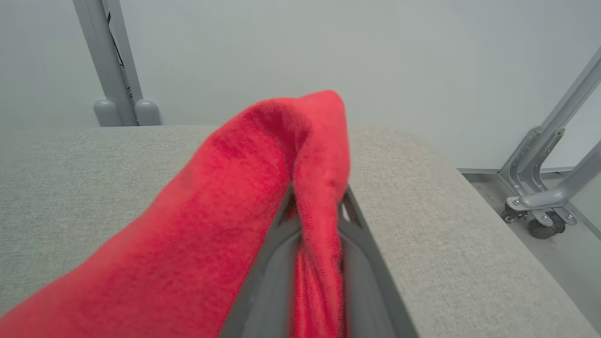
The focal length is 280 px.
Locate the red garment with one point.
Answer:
(215, 225)

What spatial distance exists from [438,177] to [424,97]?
0.39 meters

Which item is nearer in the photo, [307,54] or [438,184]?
[438,184]

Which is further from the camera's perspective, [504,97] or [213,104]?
[504,97]

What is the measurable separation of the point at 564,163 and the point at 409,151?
2.492 ft

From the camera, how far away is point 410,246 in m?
0.21

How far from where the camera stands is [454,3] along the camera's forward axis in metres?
0.49

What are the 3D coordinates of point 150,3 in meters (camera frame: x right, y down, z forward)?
(-0.232, -0.256, 0.443)

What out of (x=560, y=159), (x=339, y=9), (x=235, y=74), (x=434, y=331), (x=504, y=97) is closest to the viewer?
(x=434, y=331)

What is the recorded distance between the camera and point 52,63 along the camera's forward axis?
0.47 m

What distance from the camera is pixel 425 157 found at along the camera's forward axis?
1.045ft

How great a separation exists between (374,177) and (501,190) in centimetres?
75.7

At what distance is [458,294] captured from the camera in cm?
18.5

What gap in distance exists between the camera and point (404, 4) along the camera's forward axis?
0.48 meters

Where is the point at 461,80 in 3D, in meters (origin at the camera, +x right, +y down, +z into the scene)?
(0.358, -0.198, 0.591)

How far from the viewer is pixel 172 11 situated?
1.489 feet

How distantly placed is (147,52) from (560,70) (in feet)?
2.88

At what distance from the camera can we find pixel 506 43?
54.3 centimetres
